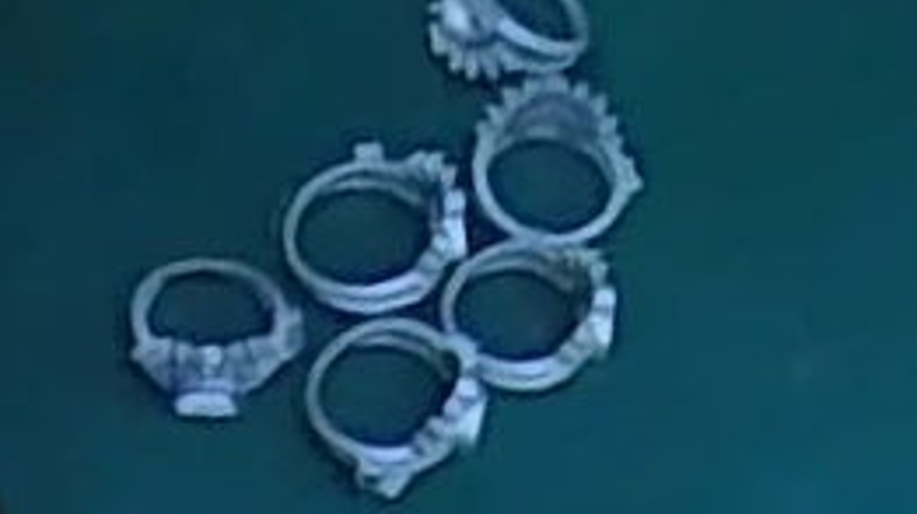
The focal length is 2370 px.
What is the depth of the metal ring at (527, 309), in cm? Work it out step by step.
Endpoints: (438, 317), (616, 317)
Physical size ≈ 2.3 cm
Size in the image = 616 - 438 = 178 px
Distance = focal length * physical size / size in the image = 2370 * 2.3 / 178 = 30.6 cm
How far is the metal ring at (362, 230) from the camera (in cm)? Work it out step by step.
Endpoints: (281, 230), (468, 230)
Physical size ≈ 2.5 cm
Size in the image = 468 - 281 = 187 px
Distance = focal length * physical size / size in the image = 2370 * 2.5 / 187 = 31.7 cm
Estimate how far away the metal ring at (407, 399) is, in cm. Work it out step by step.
Endpoints: (322, 451), (467, 350)
Physical size ≈ 2.3 cm
Size in the image = sqrt((467 - 322)^2 + (451 - 350)^2) = 177 px
Distance = focal length * physical size / size in the image = 2370 * 2.3 / 177 = 30.8 cm
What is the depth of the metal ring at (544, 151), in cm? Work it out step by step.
Endpoints: (467, 169), (639, 169)
Physical size ≈ 2.3 cm
Size in the image = 639 - 467 = 172 px
Distance = focal length * physical size / size in the image = 2370 * 2.3 / 172 = 31.7 cm
